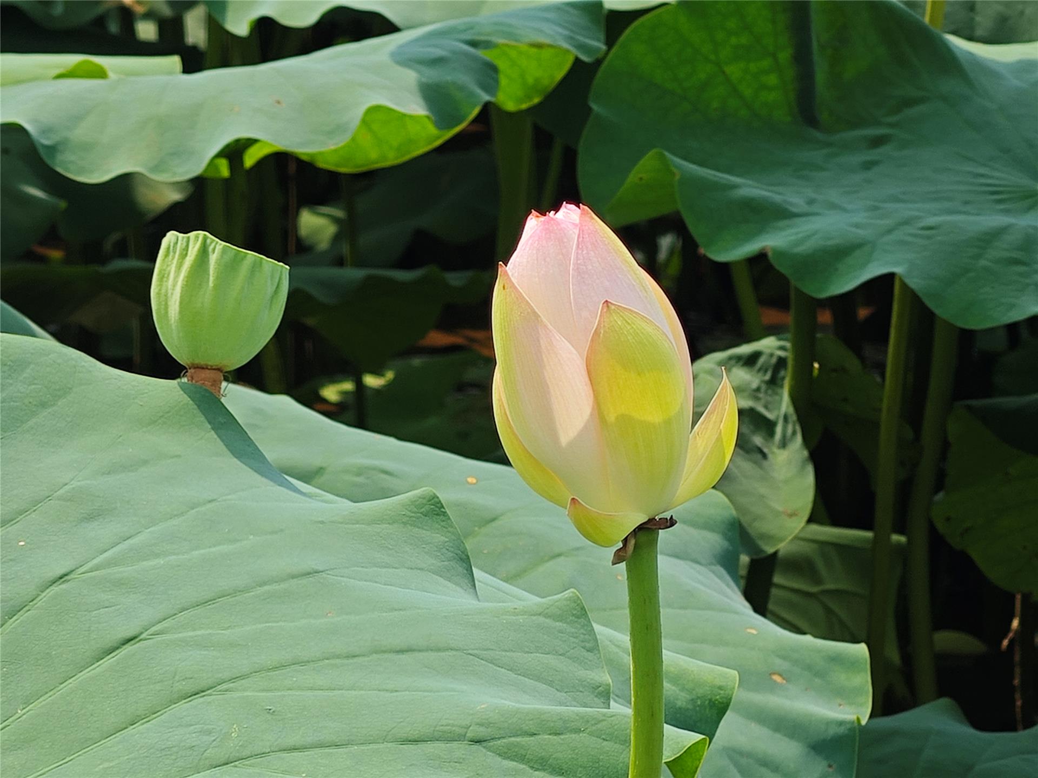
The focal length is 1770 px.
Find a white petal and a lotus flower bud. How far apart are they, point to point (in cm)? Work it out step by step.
White petal: pixel (548, 394), depth ≈ 61.7 cm
Lotus flower bud: pixel (599, 381), depth ≈ 61.2 cm
Offset across the image ≈ 1.8 cm
Depth offset = 61.7 − 61.2 = 0.5 cm
Total distance = √(offset across the image² + depth offset²) = √(1.8² + 0.5²) = 1.9 cm
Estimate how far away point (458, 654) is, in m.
0.763
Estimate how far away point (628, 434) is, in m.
0.615
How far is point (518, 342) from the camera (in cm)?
61.1
